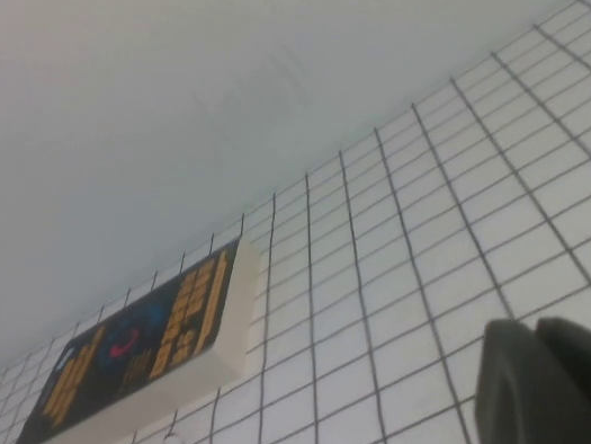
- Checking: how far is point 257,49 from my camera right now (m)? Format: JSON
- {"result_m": 0.724}
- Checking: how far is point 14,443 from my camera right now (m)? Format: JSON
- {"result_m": 0.716}
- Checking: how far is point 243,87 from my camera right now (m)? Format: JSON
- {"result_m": 0.745}
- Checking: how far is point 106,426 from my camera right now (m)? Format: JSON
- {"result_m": 0.592}
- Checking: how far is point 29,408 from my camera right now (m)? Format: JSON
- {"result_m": 0.755}
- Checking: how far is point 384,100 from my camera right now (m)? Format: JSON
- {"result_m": 0.760}
